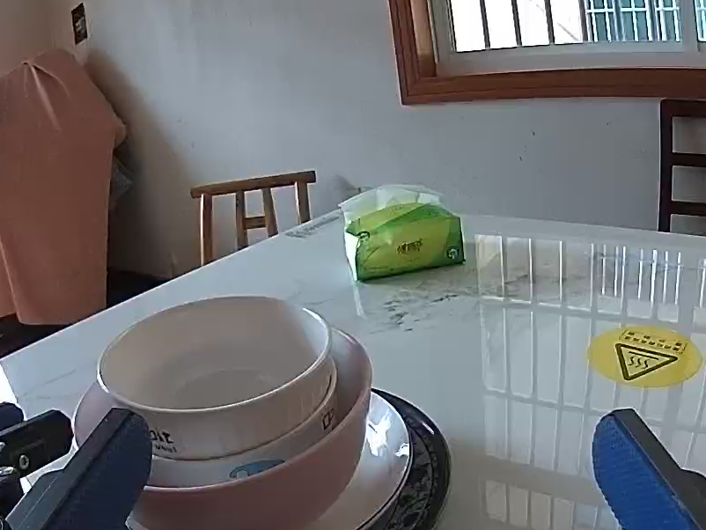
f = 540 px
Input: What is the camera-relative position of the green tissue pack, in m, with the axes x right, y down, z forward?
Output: 0.028, -0.037, 0.618
